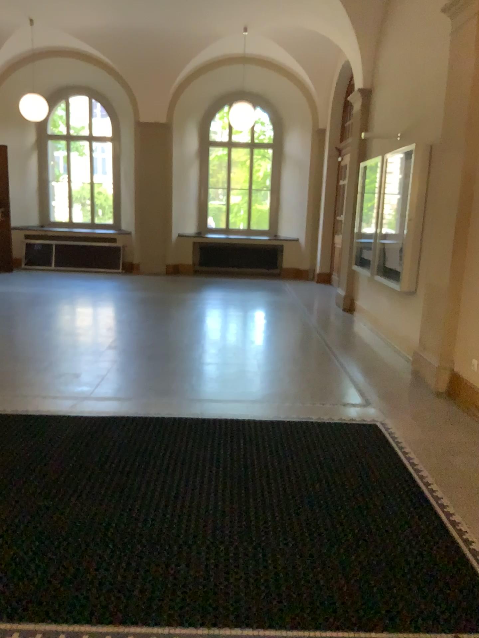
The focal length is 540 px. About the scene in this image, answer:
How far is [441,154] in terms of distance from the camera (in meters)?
4.66

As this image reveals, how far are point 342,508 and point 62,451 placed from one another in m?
1.69

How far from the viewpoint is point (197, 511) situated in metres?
2.67

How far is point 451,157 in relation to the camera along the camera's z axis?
4441 millimetres

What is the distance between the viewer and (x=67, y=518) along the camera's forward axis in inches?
101

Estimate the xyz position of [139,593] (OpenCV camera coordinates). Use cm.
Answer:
(-38, 109, 208)

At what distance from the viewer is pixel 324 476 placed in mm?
3068

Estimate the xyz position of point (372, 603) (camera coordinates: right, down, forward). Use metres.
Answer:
(0.52, 1.13, 2.08)

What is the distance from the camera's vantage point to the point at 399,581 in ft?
7.27

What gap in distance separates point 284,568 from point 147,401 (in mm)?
2130

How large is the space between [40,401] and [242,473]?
6.03 feet

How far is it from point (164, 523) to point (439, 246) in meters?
3.33

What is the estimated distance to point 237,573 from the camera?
2.21 metres

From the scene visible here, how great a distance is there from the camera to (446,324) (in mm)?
4434

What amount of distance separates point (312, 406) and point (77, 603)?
2464 mm

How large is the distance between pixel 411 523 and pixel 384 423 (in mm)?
1268

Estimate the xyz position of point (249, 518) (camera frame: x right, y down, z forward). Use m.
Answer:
(0.05, 1.01, 2.62)

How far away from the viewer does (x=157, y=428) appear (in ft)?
12.0
